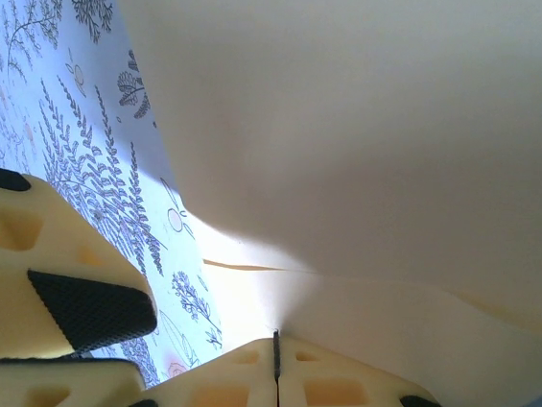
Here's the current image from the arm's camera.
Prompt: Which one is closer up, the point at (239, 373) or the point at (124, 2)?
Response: the point at (239, 373)

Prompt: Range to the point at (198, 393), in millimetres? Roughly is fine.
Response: 67 mm

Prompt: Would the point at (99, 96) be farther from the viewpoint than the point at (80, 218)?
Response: yes

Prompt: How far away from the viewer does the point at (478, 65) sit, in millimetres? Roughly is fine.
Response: 44 mm

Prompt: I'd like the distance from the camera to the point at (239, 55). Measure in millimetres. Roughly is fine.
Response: 73 mm

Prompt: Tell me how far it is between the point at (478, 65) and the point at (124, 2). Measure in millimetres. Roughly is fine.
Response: 93 mm

